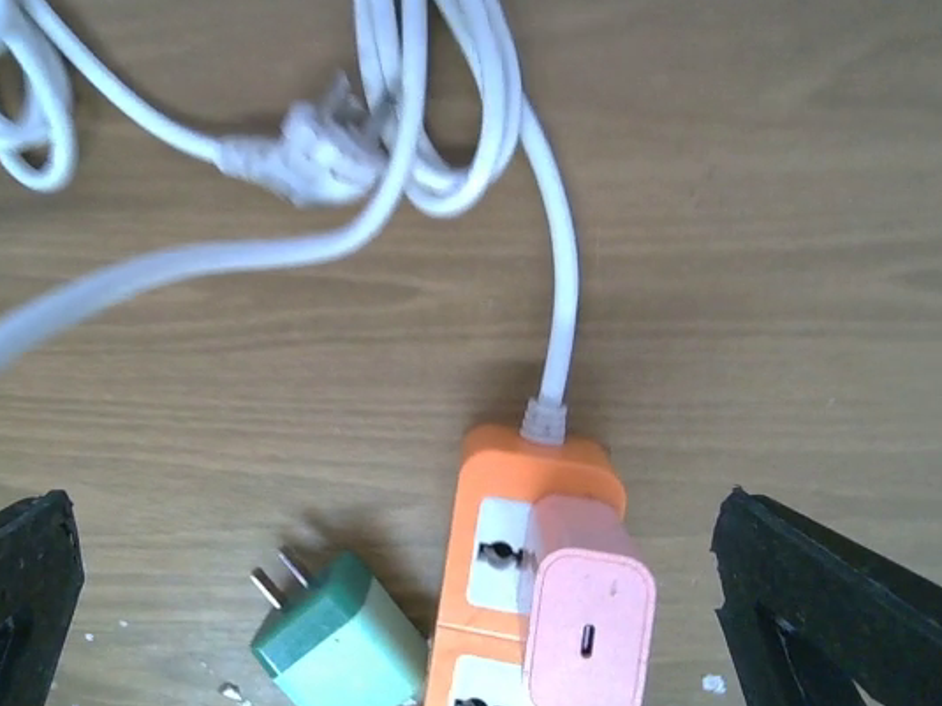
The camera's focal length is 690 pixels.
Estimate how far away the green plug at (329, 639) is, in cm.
21.9
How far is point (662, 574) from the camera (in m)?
0.23
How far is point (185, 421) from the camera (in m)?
0.25
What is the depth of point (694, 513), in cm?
22.4
